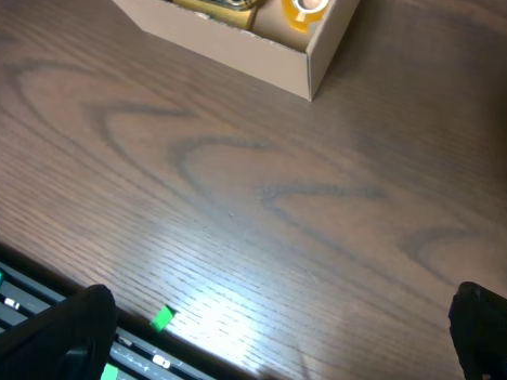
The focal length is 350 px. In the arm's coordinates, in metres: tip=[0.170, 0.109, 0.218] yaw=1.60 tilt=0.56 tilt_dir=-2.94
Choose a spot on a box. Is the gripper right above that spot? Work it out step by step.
Box: at (291, 67)
Where the gripper would land: (305, 252)
Offset right in the picture ≈ -0.008 m
Offset up in the picture ≈ 0.143 m
Picture right, in the arm's axes = (cos(yaw), sin(yaw)) = (cos(1.60), sin(1.60)) = (-0.029, 1.000)
Picture up, in the arm's axes = (-sin(yaw), cos(yaw)) = (-1.000, -0.029)
Move = offset right × picture right + offset up × picture up = -0.008 × (-0.029, 1.000) + 0.143 × (-1.000, -0.029) = (-0.143, -0.012) m
New position = tip + move = (0.170, 0.109) + (-0.143, -0.012) = (0.027, 0.097) m
Distance to move = √((-0.143)² + (-0.012)²) = 0.144 m
Lined up (within 0.02 m)? 0.144 ≥ 0.02, so no
